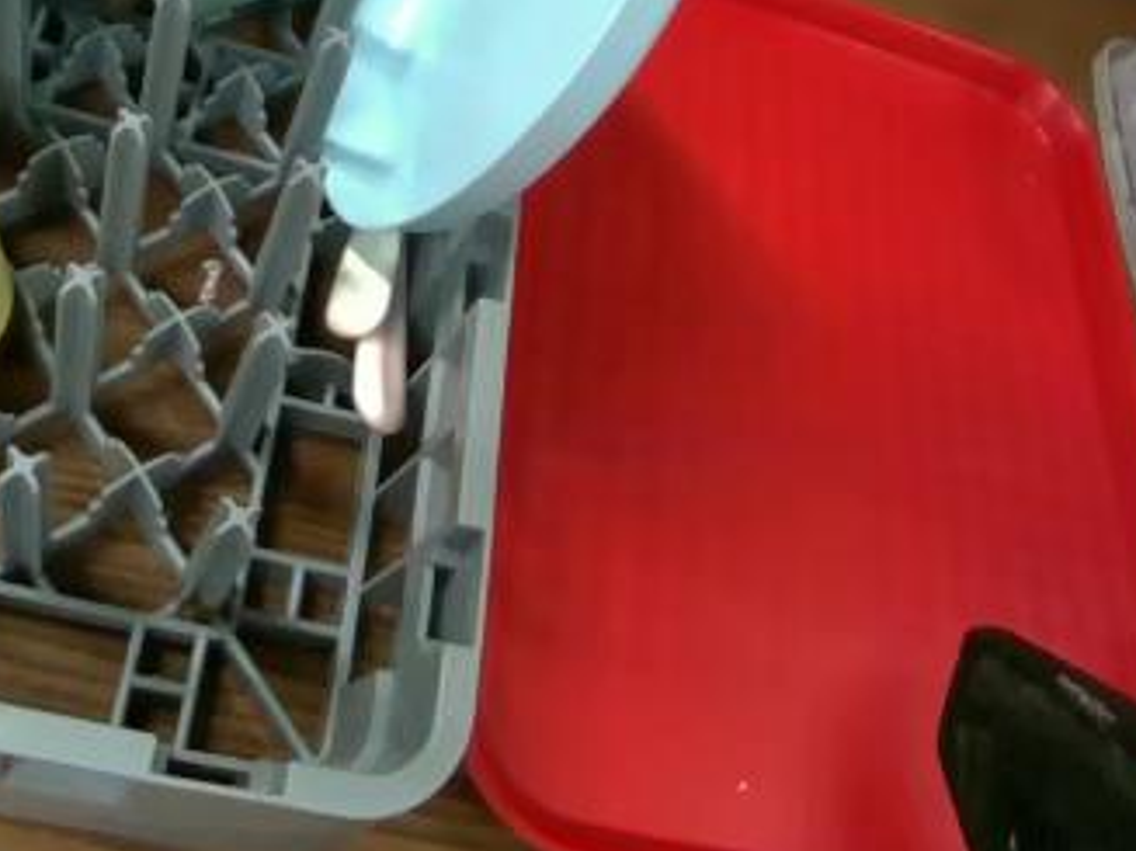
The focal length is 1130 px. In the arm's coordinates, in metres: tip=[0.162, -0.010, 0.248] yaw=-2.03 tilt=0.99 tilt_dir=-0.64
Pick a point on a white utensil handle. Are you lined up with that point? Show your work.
White utensil handle: pixel (363, 317)
Where the gripper would land, going straight down: (168, 831)
Gap right in the picture ≈ 0.045 m
Gap up in the picture ≈ 0.148 m
Picture right, in the arm's axes = (cos(yaw), sin(yaw)) = (cos(-2.03), sin(-2.03)) = (-0.443, -0.896)
Picture up, in the arm's axes = (-sin(yaw), cos(yaw)) = (0.896, -0.443)
Move = gap right · picture right + gap up · picture up = 0.045 · (-0.443, -0.896) + 0.148 · (0.896, -0.443) = (0.113, -0.106) m
Target = tip + move = (0.162, -0.010) + (0.113, -0.106) = (0.275, -0.116) m
Length of the move = √(0.113² + (-0.106)²) = 0.155 m
Lined up (within 0.02 m)? 0.155 ≥ 0.02, so no
